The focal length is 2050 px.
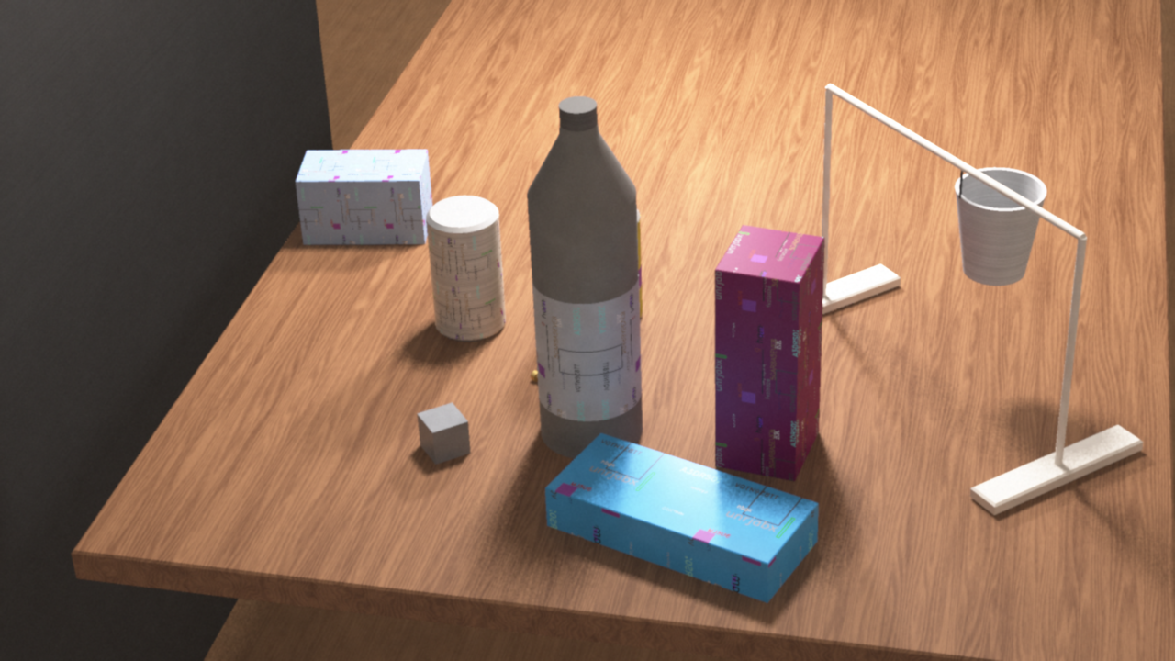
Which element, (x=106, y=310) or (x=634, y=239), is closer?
(x=634, y=239)

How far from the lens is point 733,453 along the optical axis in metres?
1.70

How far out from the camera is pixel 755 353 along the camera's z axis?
1640 mm

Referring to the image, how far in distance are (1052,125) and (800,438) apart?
69.6 cm

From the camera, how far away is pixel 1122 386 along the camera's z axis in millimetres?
1794

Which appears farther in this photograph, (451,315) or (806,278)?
(451,315)

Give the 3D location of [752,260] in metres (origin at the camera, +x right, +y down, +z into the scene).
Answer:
(0.130, -0.056, 1.622)

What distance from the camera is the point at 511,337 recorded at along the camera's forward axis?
1897 millimetres

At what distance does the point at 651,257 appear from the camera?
2010 mm

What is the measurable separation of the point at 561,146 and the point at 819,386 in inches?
12.24

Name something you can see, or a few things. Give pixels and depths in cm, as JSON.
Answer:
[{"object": "can", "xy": [466, 268], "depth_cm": 184.6}, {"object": "cup", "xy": [997, 226], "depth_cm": 167.6}]

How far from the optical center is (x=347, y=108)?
4.12m

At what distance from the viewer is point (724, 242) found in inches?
79.90

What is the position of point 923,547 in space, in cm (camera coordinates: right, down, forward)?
(26.5, 17.1, 161.5)

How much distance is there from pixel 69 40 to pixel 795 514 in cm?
104.1

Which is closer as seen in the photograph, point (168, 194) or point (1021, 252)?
point (1021, 252)

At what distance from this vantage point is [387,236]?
204.5 centimetres

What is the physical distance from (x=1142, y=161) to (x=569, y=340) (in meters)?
0.78
